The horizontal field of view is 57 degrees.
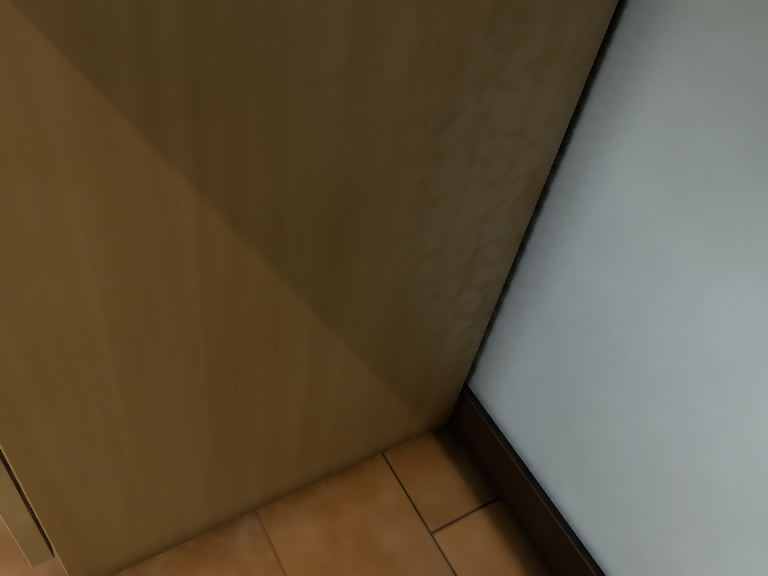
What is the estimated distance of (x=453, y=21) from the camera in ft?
1.273

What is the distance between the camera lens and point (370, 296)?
0.545 meters

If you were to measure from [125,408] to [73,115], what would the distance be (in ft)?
0.784

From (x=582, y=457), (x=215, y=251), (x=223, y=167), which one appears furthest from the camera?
(x=582, y=457)

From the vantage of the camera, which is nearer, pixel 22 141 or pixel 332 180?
pixel 22 141

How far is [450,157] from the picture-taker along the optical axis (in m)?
0.472

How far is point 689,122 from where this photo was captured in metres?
0.441

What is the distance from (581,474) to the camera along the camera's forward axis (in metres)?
0.648

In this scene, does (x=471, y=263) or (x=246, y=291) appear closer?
(x=246, y=291)

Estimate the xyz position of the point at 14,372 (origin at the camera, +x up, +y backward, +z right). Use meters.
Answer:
(-0.049, -0.409, -0.213)

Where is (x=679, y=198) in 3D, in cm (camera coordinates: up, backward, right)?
(5.8, -46.4, 19.3)

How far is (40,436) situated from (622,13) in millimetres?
467

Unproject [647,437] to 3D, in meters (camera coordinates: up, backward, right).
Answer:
(-0.117, -0.558, 0.207)

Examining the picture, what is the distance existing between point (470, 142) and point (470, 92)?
0.043 metres

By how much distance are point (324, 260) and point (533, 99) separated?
17.6 cm

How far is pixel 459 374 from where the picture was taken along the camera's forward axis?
740 mm

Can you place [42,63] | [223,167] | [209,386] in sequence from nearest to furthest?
[42,63] → [223,167] → [209,386]

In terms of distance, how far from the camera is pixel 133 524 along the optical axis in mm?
613

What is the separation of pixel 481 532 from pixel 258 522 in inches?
9.10

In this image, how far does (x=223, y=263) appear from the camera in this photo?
1.422ft

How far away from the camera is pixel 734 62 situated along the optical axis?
0.404m

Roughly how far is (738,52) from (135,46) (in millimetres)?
322
